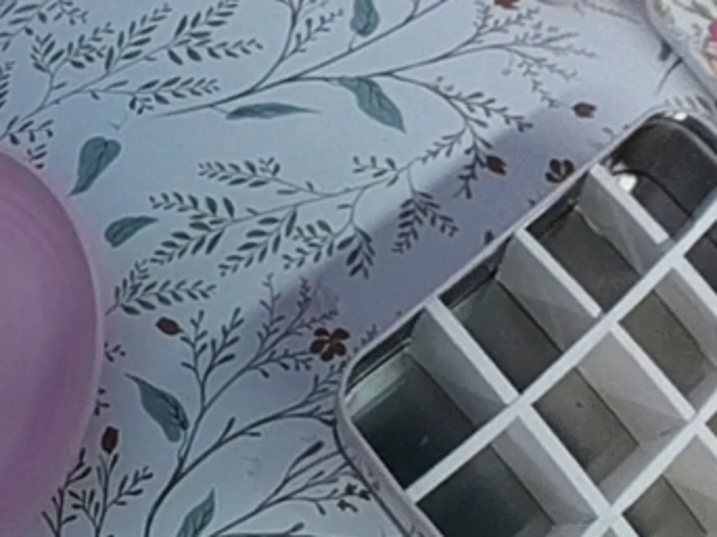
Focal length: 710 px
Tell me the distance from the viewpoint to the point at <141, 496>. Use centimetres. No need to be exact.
roughly 25 centimetres
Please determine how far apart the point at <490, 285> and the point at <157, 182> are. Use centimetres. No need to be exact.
roughly 15 centimetres
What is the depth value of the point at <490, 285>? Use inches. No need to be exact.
roughly 11 inches
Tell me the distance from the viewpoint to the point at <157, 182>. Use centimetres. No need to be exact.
roughly 30 centimetres
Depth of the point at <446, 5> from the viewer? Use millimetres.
roughly 342 millimetres
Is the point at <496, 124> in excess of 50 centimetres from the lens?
no
